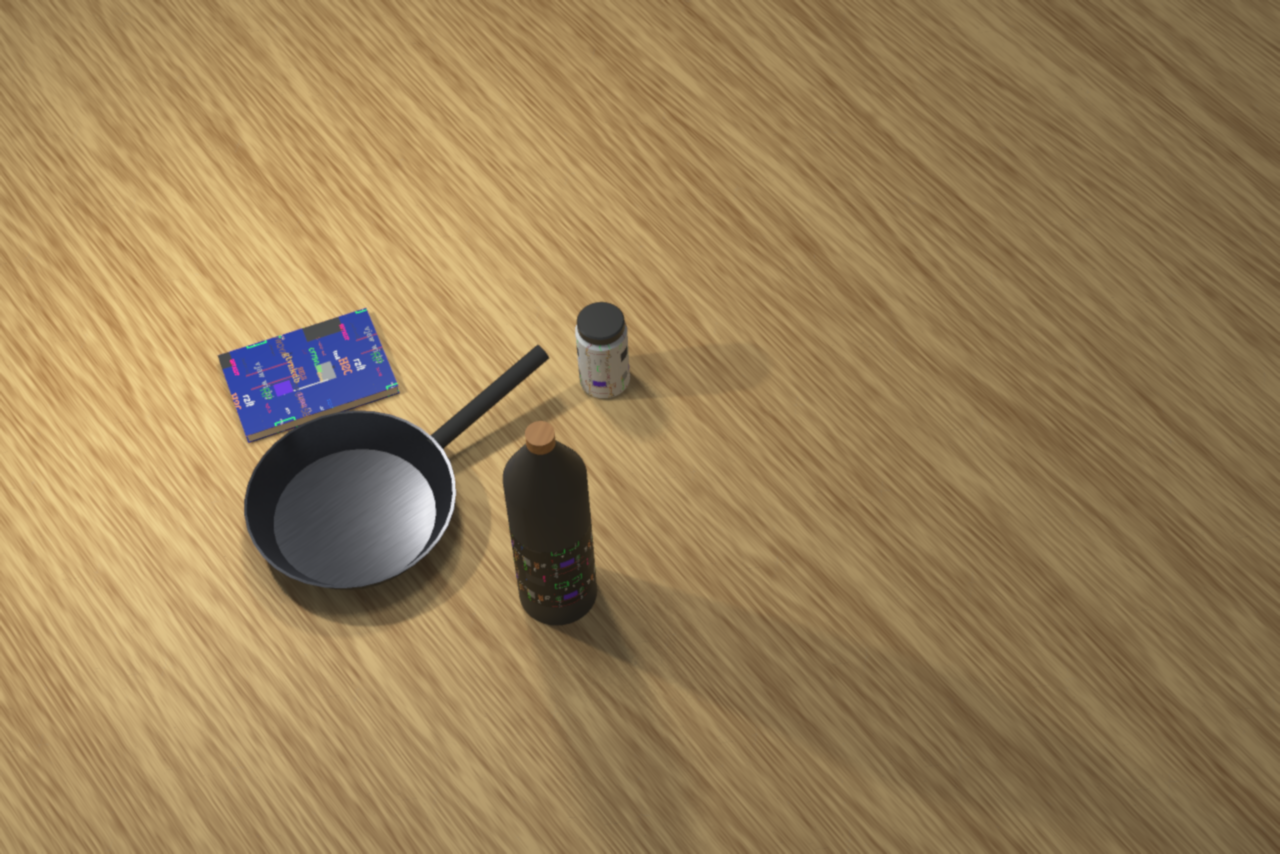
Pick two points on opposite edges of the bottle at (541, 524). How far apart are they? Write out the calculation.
True span ≈ 8.6 cm
Endpoints: (509, 529), (590, 517)
Span in pixels = √((590 - 509)² + (529 - 517)²) = 82 px
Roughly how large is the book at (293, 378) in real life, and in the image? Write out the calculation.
True span ≈ 18.7 cm
Endpoints: (233, 399), (383, 349)
Span in pixels = √((383 - 233)² + (399 - 349)²) = 158 px
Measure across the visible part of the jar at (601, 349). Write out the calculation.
True span ≈ 5.8 cm
Endpoints: (577, 351), (627, 348)
Span in pixels = √((627 - 577)² + (351 - 348)²) = 50 px
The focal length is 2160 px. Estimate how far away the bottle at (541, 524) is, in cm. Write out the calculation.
Distance = focal length · true span / span in pixels = 2160 · 8.6 / 82 = 226.5 cm
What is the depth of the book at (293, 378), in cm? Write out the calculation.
Distance = focal length · true span / span in pixels = 2160 · 18.7 / 158 = 255.6 cm
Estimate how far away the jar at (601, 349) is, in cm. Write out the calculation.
Distance = focal length · true span / span in pixels = 2160 · 5.8 / 50 = 250.6 cm
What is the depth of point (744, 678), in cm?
235.4
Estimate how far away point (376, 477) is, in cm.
251.4
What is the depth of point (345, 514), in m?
2.485
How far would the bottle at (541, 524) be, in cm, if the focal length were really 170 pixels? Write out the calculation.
Distance = focal length · true span / span in pixels = 170 · 8.6 / 82 = 17.8 cm
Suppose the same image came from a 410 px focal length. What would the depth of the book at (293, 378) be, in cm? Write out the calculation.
Distance = focal length · true span / span in pixels = 410 · 18.7 / 158 = 48.5 cm
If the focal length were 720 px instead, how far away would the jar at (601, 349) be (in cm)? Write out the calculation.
Distance = focal length · true span / span in pixels = 720 · 5.8 / 50 = 83.5 cm
